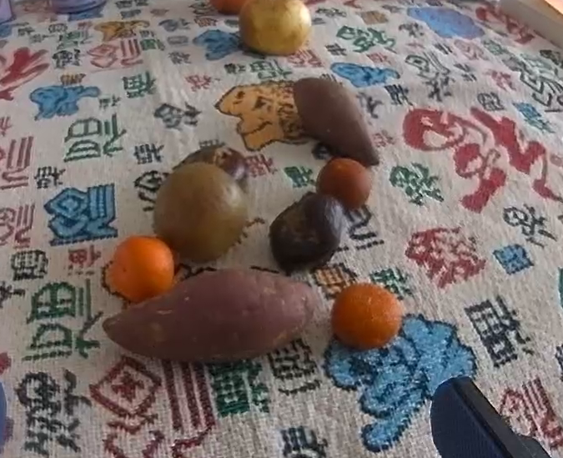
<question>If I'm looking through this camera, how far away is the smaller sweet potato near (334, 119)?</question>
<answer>Its depth is about 0.341 metres.</answer>
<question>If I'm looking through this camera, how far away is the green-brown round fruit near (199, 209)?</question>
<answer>Its depth is about 0.251 metres.</answer>
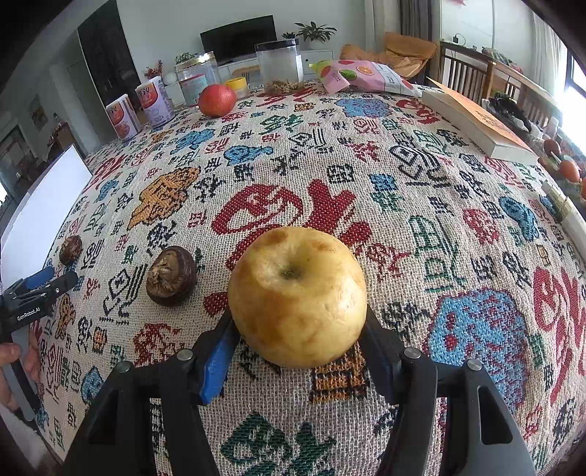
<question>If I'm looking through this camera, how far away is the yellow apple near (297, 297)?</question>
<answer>Its depth is about 0.080 metres.</answer>
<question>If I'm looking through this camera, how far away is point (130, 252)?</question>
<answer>Its depth is about 0.176 metres.</answer>
